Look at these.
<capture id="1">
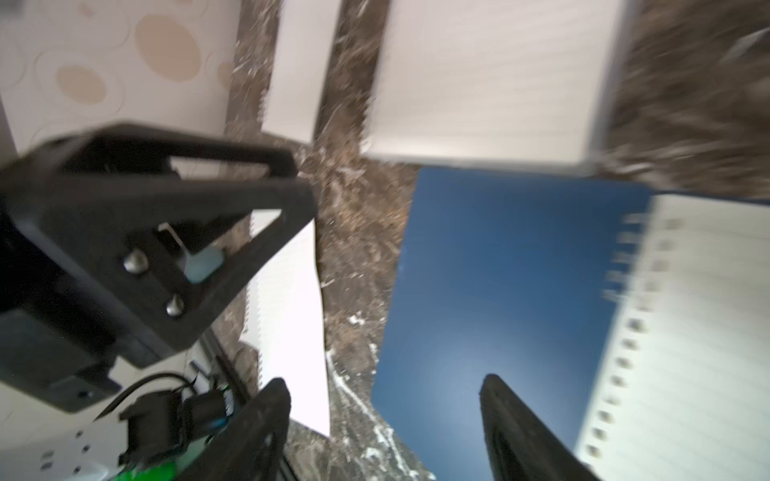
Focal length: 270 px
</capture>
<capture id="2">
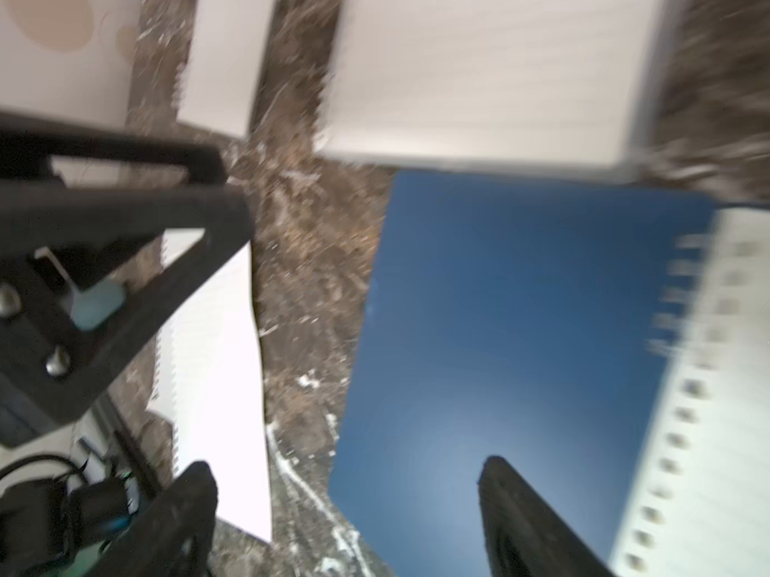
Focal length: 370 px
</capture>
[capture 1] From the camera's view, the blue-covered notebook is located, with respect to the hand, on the right.
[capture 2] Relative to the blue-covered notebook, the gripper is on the left.
